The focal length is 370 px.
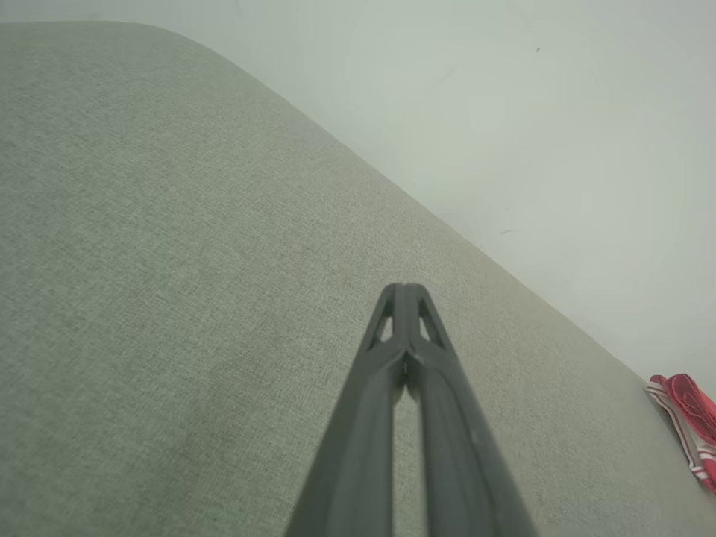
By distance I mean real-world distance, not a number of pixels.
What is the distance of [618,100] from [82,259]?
677 millimetres

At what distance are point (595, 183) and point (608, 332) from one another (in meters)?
0.353

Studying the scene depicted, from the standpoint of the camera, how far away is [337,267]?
0.264m

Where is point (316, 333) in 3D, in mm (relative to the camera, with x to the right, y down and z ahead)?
(-24, 39, 220)

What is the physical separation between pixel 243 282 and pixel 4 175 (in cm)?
12.5

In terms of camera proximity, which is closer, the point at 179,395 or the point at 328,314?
the point at 179,395

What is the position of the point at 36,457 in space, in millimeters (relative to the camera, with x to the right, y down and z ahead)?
(-116, 68, 136)

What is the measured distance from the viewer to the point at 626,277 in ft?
2.194

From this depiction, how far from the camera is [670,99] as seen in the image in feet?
1.633

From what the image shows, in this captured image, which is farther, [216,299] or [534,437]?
[534,437]

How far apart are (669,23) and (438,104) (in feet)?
1.127

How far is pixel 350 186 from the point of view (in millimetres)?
364

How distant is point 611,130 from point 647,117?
54 millimetres

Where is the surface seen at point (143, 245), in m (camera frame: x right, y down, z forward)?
(-0.112, -0.012, 0.198)

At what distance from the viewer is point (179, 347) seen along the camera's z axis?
0.584ft

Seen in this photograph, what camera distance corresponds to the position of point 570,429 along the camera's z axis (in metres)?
0.302

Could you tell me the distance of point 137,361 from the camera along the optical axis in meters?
0.166

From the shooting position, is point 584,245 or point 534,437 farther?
point 584,245

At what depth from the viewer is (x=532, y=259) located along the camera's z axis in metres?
0.683

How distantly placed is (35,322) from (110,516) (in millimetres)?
82

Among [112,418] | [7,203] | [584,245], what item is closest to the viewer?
[112,418]

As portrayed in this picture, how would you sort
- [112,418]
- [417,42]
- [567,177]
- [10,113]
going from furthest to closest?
[567,177], [417,42], [10,113], [112,418]

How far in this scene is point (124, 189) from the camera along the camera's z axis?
214mm
